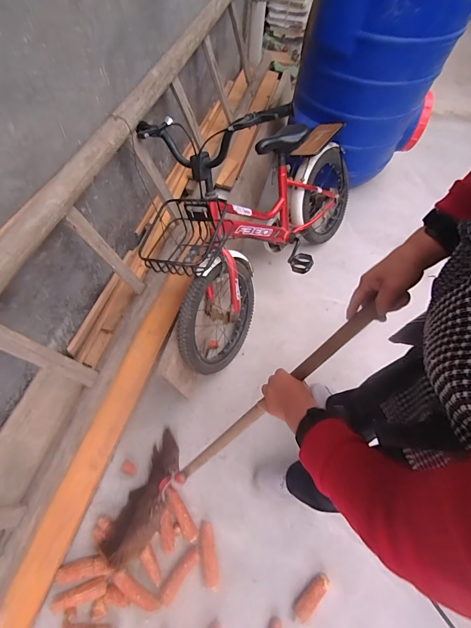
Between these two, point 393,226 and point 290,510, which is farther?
point 393,226

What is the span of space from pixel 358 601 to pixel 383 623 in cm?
6.5

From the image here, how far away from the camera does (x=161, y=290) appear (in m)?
1.09

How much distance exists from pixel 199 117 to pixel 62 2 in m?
0.96

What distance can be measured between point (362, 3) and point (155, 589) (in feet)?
5.94

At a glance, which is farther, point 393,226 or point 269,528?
point 393,226

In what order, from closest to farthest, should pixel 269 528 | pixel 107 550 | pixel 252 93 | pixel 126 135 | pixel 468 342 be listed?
pixel 468 342
pixel 126 135
pixel 107 550
pixel 269 528
pixel 252 93

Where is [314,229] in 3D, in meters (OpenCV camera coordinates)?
(0.326, -0.376, 1.373)

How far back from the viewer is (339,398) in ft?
3.60

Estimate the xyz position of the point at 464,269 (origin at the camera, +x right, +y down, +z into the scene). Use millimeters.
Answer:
(177, -39, 265)

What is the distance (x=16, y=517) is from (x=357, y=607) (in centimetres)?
88.3

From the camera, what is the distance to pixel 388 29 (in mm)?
964

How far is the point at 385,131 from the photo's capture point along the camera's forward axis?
1.34 m

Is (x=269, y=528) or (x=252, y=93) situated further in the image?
(x=252, y=93)

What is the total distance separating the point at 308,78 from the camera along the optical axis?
1.17 m

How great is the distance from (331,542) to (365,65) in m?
1.54

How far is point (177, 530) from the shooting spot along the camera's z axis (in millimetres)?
1017

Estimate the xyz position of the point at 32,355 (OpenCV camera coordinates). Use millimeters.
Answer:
(-445, 82, 712)

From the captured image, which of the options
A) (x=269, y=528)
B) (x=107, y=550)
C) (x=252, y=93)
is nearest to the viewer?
(x=107, y=550)

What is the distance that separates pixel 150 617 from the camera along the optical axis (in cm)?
96.9

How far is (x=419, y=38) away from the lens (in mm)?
1014

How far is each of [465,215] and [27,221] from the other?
0.72 metres

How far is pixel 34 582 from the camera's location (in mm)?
825
